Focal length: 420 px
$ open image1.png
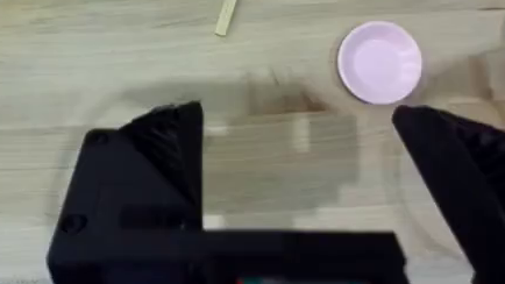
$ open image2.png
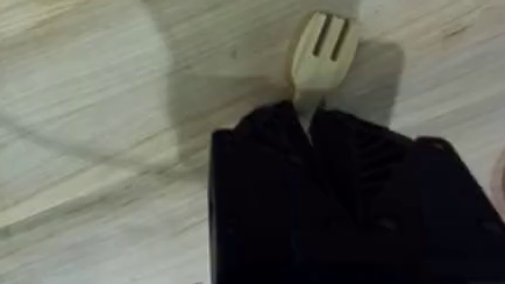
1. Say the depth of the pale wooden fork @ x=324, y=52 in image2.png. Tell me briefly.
The camera is 201 millimeters from the pale wooden fork @ x=324, y=52 in image2.png.
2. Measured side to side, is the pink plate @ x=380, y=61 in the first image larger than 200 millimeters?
Nope.
